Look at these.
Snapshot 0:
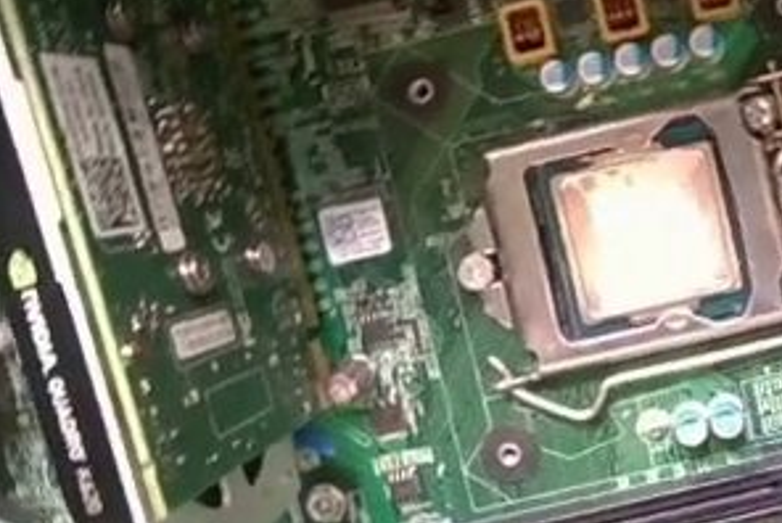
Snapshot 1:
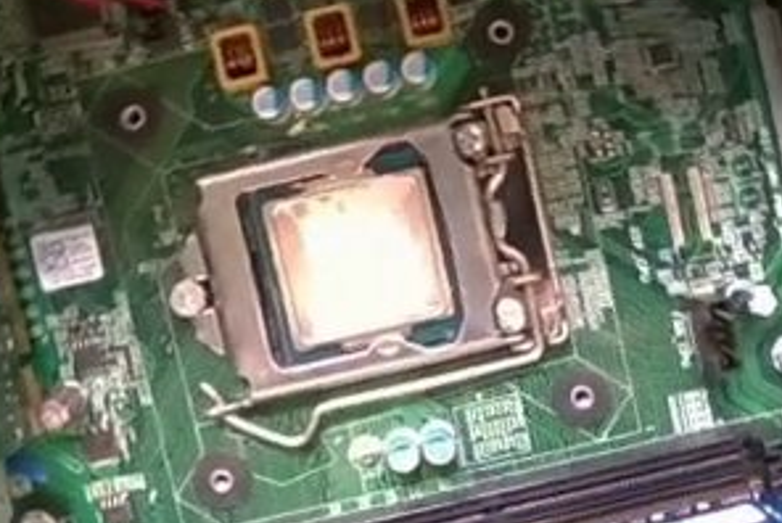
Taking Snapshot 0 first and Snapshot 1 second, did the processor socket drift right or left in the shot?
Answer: left
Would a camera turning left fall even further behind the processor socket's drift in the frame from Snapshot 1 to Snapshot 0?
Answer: yes
